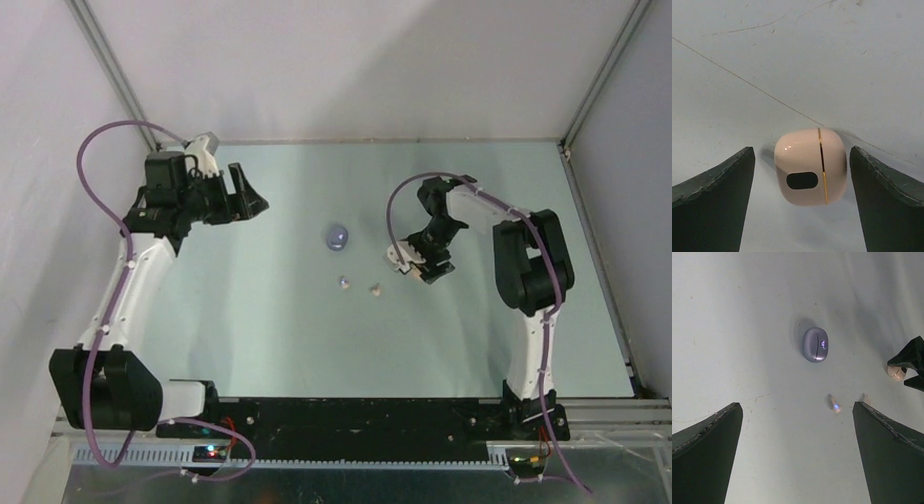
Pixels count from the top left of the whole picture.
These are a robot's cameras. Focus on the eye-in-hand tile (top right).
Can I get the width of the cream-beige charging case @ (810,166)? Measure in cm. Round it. About 4 cm across.
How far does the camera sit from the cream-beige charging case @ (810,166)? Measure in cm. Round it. The camera is 14 cm from the cream-beige charging case @ (810,166).
